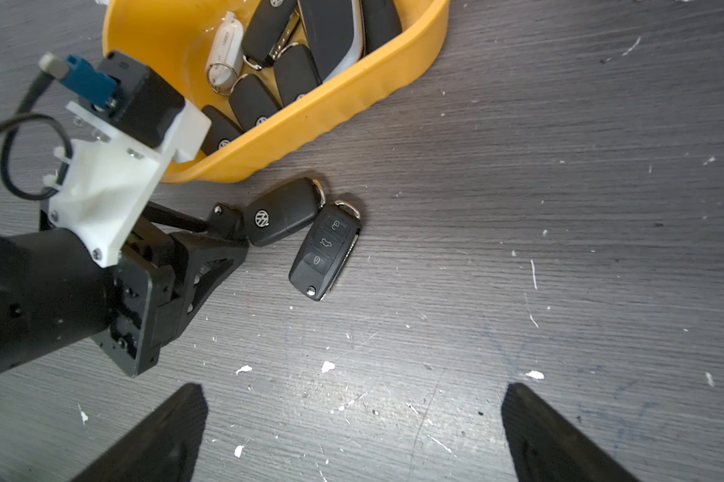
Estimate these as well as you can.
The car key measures 4 cm across.
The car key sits 23 cm from the camera.
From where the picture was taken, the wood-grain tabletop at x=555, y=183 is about 19 cm away.
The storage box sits 18 cm from the camera.
